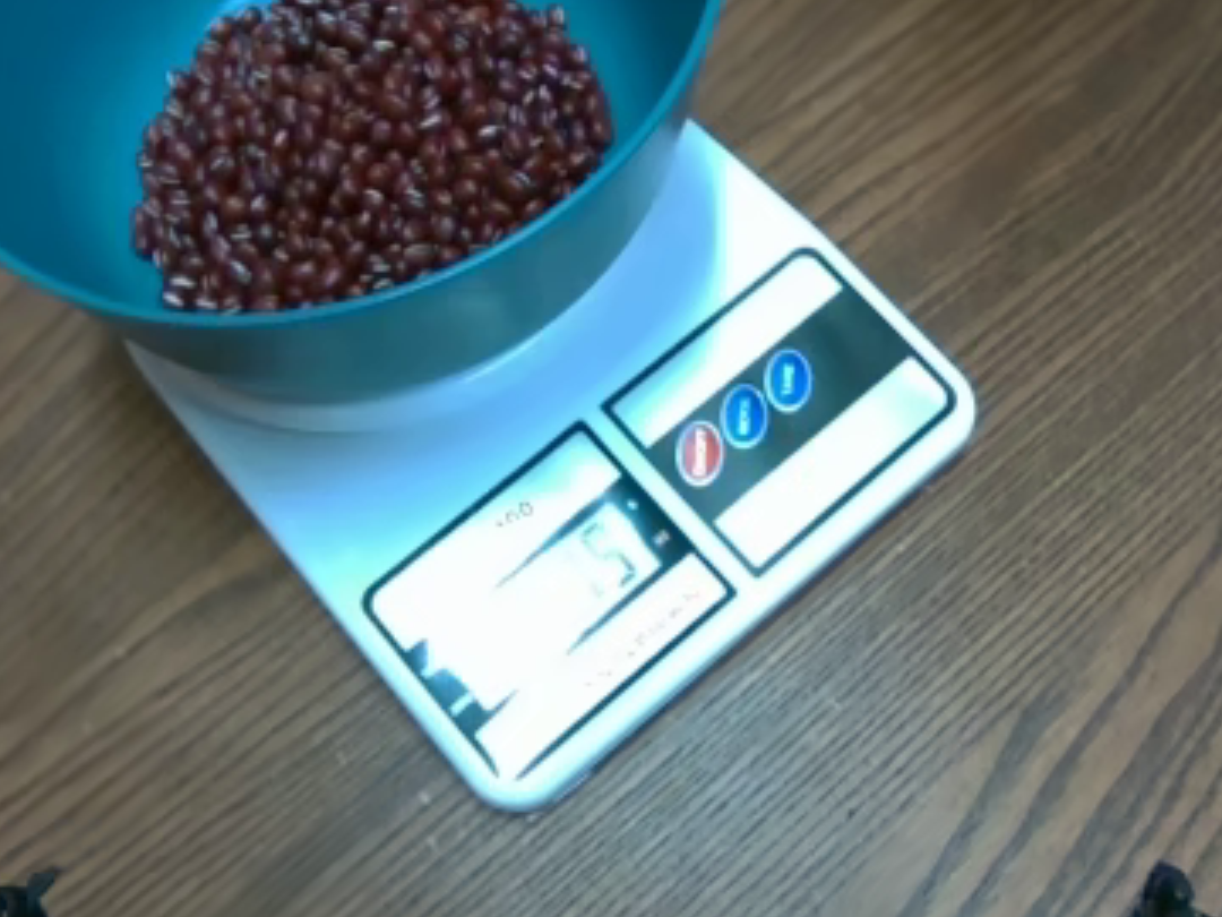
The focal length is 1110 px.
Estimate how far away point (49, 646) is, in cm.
27.7
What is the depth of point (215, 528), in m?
0.285
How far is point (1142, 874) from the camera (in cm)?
24.0
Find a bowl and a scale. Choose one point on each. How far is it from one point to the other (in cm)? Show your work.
Bowl: at (42, 35), depth ≈ 25.1 cm
Scale: at (548, 521), depth ≈ 25.7 cm
Gap across the image ≈ 16.1 cm
Depth gap = 25.7 - 25.1 = 0.6 cm
Straight-line distance = sqrt(gap across the image^2 + depth gap^2) = sqrt(16.1^2 + 0.6^2) = 16.1 cm
